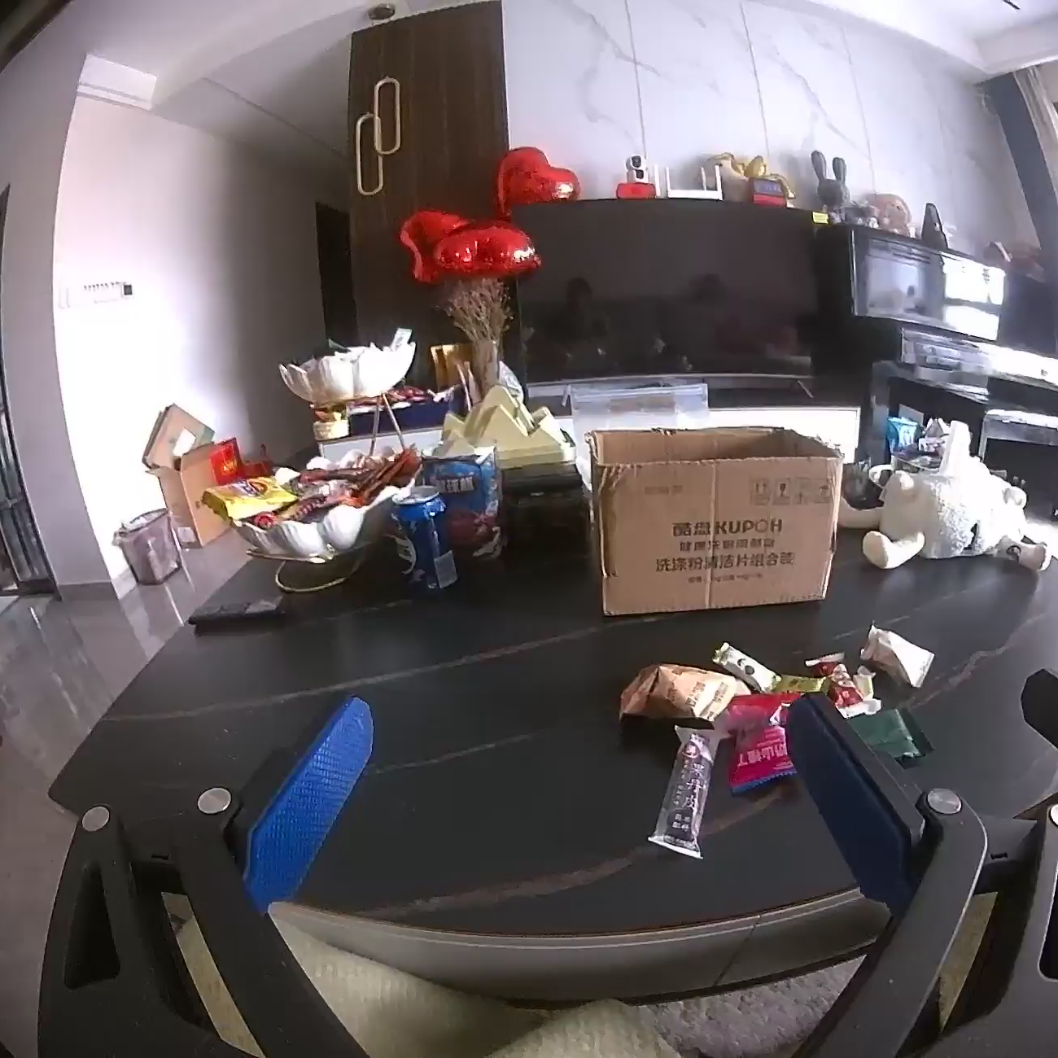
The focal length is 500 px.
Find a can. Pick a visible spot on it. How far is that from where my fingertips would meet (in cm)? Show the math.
Where the fingertips would meet: at (577, 683), depth ≈ 13.1 cm
Can: at (423, 541), depth ≈ 51.0 cm
Forward = object depth − fingertip depth = 51.0 − 13.1 = 37.9 cm
Right of the fingertips ≈ -16.3 cm
Down from the fingertips ≈ -4.7 cm
Total distance = √(forward² + right² + down²) = √(37.9² + (-16.3)² + (-4.7)²) = 41.5 cm
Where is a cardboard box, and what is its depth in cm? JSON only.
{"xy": [704, 519], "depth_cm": 43.0}
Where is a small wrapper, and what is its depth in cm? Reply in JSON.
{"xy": [889, 652], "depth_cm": 35.7}
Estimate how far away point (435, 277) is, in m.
1.539
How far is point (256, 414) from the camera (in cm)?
253.6
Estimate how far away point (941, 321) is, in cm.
153.4
